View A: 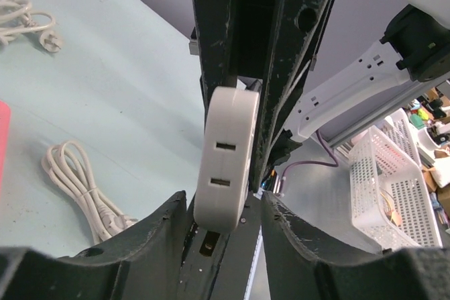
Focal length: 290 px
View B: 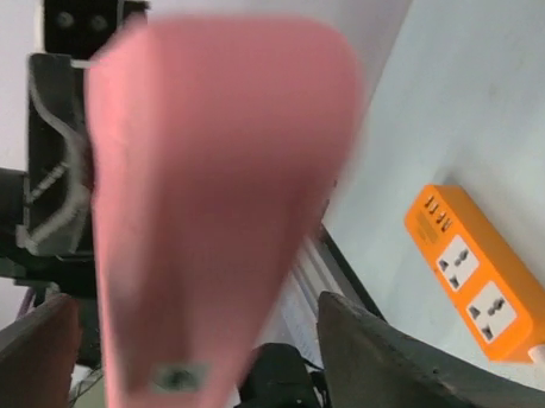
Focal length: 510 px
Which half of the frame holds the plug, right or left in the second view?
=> right
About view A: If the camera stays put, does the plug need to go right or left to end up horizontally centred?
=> right
